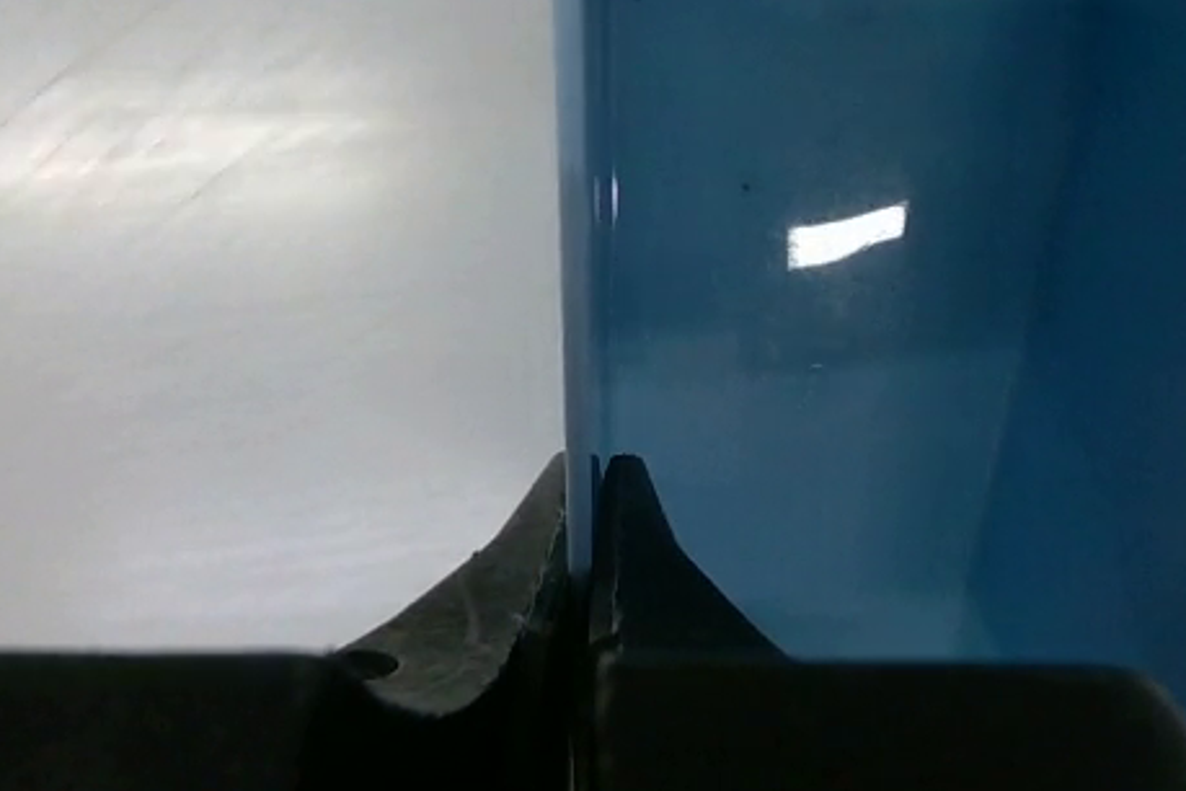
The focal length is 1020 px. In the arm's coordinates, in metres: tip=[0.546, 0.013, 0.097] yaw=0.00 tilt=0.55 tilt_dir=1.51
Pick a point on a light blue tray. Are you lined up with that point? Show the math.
Light blue tray: at (1003, 158)
Spot straight below the gripper: (600, 328)
Error right in the picture ≈ 0.083 m
Error up in the picture ≈ 0.037 m
Picture right, in the arm's axes = (cos(yaw), sin(yaw)) = (cos(0.00), sin(0.00)) = (1.000, 0.000)
Picture up, in the arm's axes = (-sin(yaw), cos(yaw)) = (0.000, 1.000)
Move = error right · picture right + error up · picture up = 0.083 · (1.000, 0.000) + 0.037 · (0.000, 1.000) = (0.083, 0.037) m
New position = tip + move = (0.546, 0.013) + (0.083, 0.037) = (0.629, 0.050) m
Distance to move = √(0.083² + 0.037²) = 0.091 m
Lined up (within 0.02 m)? 0.091 ≥ 0.02, so no
